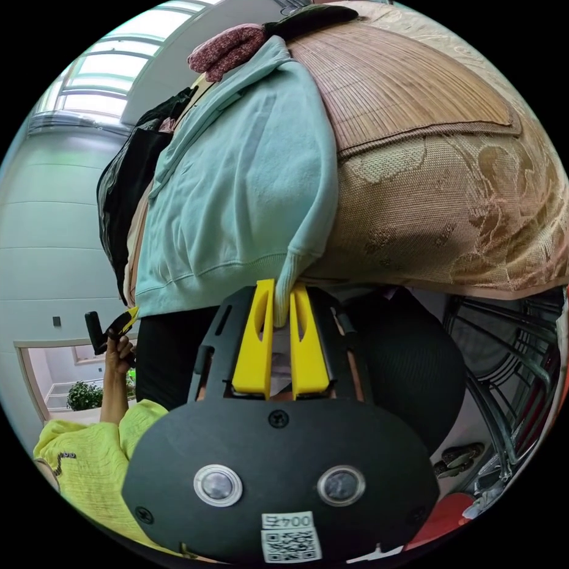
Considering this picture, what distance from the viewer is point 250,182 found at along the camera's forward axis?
155mm

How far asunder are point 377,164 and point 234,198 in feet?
0.46

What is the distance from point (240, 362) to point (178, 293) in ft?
0.98

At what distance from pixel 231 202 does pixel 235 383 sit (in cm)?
18.2

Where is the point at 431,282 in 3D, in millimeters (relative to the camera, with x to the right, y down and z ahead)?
(182, -3, 165)

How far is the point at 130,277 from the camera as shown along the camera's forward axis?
27.09 inches

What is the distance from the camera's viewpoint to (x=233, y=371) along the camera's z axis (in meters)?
0.06

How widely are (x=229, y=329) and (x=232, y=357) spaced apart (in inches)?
0.64

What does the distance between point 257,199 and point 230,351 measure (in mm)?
144

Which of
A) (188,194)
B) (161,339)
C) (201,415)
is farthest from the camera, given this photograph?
(161,339)

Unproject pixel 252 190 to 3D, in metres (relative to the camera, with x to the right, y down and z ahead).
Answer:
(-0.031, -0.095, 0.156)

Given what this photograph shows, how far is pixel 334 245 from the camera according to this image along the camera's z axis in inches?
6.36

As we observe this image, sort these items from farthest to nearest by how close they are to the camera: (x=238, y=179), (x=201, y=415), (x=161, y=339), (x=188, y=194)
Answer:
(x=161, y=339)
(x=188, y=194)
(x=238, y=179)
(x=201, y=415)

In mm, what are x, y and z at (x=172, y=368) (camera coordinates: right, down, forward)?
(-256, 190, 311)

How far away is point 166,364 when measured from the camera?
31.1cm

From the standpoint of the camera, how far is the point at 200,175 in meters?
0.24

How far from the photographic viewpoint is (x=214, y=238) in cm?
20.1

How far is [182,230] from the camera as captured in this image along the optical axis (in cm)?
23.7

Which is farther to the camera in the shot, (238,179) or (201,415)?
(238,179)

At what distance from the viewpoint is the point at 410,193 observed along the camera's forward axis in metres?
0.10

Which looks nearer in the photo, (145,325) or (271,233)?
(271,233)

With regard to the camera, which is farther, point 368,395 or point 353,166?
point 353,166

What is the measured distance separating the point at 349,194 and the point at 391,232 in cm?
5.2
